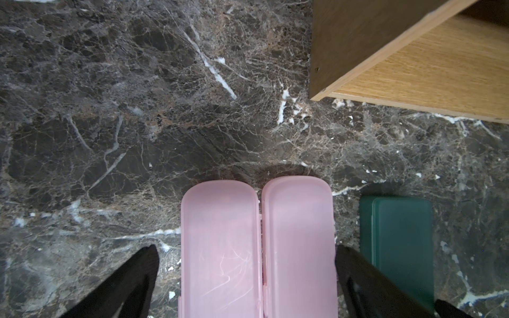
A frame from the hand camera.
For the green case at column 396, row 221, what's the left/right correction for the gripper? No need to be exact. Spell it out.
Fifteen centimetres right.
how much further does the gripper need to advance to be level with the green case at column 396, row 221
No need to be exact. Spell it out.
Seven centimetres.
